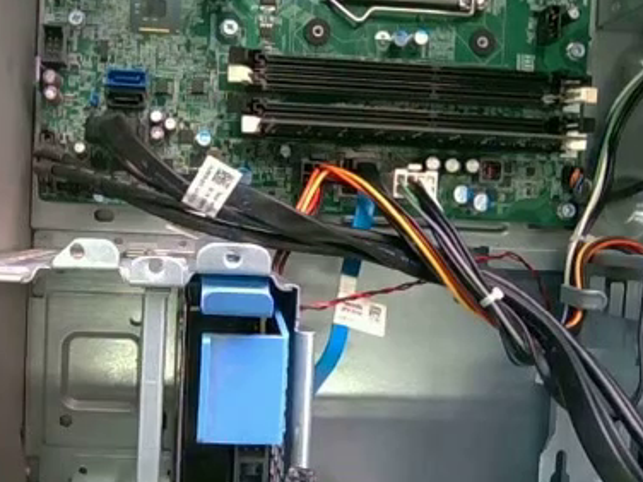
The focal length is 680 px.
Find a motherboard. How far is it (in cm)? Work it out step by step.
Pixel: (289, 2)
Edge pixels: (41, 12), (588, 31)
Apparent span = sqrt((588 - 41)^2 + (31 - 12)^2) = 547 px
Physical span: about 24.4 cm
Depth = focal length * physical span / apparent span = 680 * 24.4 / 547 = 30.3 cm
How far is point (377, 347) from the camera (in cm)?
32.4
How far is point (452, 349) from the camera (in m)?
0.327
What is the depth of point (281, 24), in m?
0.296
